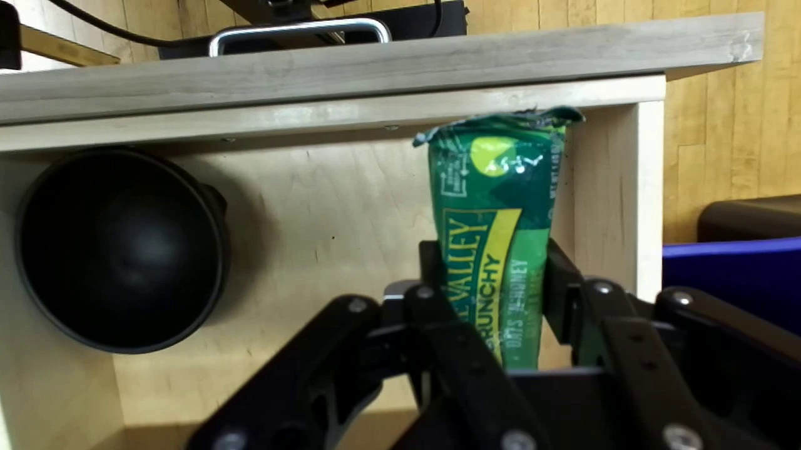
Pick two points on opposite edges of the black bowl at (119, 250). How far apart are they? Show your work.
True size: about 12.1 cm
Edge pixels: (18, 224), (224, 279)
Apparent size = sqrt((224 - 18)^2 + (279 - 224)^2) = 213 px
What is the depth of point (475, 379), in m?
0.083
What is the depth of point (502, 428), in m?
0.071
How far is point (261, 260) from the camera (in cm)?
32.6
